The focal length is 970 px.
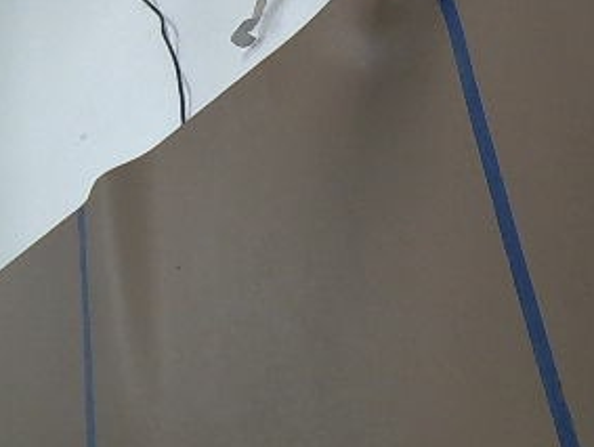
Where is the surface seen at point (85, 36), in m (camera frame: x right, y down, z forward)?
(-0.241, -0.216, 1.170)

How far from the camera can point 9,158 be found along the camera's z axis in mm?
1238

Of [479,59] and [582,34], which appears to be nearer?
[582,34]

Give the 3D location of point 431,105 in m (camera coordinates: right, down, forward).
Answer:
(0.080, -0.070, 0.575)

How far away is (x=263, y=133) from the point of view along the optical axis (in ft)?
2.265

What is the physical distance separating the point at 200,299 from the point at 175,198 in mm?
94

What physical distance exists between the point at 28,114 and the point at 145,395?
609 mm

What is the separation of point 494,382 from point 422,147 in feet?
0.502

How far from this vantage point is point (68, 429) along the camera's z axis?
0.783 meters

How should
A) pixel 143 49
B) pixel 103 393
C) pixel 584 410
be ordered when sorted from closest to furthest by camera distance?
pixel 584 410 → pixel 103 393 → pixel 143 49

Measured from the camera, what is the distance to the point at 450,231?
0.540 m

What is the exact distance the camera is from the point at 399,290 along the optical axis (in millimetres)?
558

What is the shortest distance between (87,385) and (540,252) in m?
0.421

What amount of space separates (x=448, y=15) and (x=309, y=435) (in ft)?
0.876

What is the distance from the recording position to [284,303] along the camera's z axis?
0.630 metres

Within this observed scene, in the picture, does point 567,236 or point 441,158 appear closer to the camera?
point 567,236

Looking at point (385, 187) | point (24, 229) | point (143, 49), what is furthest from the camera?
point (24, 229)

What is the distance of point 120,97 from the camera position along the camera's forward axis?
107.3 centimetres

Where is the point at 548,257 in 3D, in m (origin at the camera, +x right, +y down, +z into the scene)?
(0.129, 0.017, 0.486)

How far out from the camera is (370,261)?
0.582 meters

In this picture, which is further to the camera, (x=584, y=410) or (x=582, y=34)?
(x=582, y=34)

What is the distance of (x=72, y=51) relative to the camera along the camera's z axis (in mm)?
1186

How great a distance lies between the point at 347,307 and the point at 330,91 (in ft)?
0.497
